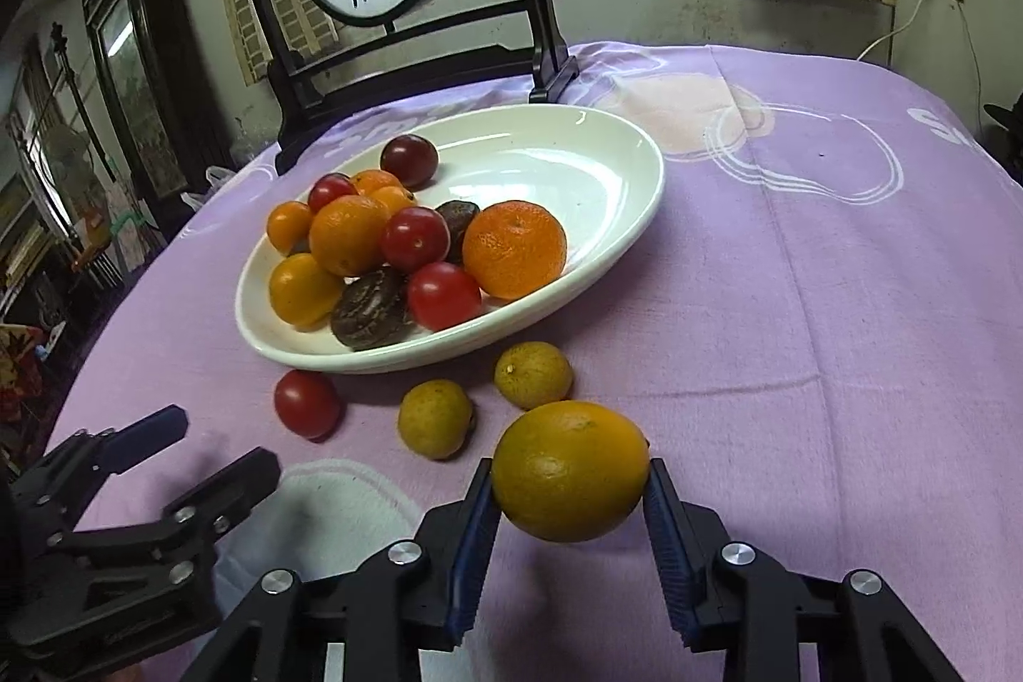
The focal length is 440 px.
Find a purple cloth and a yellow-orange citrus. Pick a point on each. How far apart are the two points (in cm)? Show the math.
Purple cloth: at (856, 338), depth ~ 15.7 cm
Yellow-orange citrus: at (571, 469), depth ~ 9.9 cm
Offset across the image ~ 12.4 cm
Depth offset = 15.7 - 9.9 = 5.8 cm
Total distance = sqrt(offset across the image**2 + depth offset**2) = sqrt(12.4**2 + 5.8**2) = 13.7 cm
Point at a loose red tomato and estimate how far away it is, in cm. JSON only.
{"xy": [307, 403], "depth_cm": 15.5}
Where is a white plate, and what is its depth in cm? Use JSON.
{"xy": [613, 158], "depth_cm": 24.5}
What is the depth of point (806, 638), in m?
0.06
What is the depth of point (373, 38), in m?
0.35
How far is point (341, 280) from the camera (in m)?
0.20
